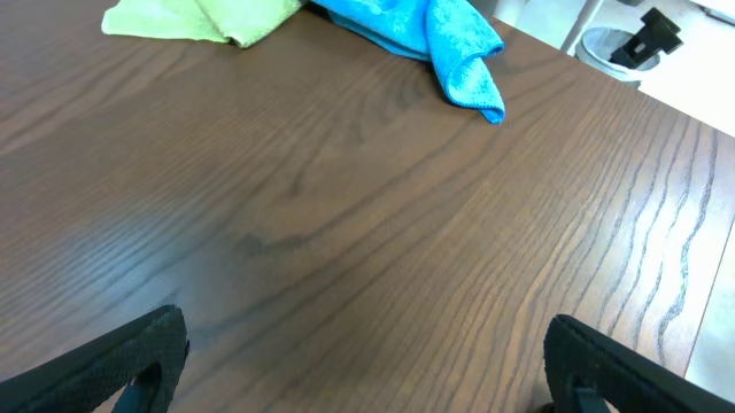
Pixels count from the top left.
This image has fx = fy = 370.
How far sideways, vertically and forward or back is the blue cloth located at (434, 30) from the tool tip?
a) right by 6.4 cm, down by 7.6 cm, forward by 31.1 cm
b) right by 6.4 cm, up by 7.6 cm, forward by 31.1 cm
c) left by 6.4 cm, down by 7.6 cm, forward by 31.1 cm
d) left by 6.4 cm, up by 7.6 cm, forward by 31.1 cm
b
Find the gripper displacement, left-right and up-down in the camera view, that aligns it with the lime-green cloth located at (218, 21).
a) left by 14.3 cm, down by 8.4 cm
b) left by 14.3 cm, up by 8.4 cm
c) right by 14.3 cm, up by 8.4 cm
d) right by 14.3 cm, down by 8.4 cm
b
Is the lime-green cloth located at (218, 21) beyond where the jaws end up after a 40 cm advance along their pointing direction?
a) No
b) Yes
a
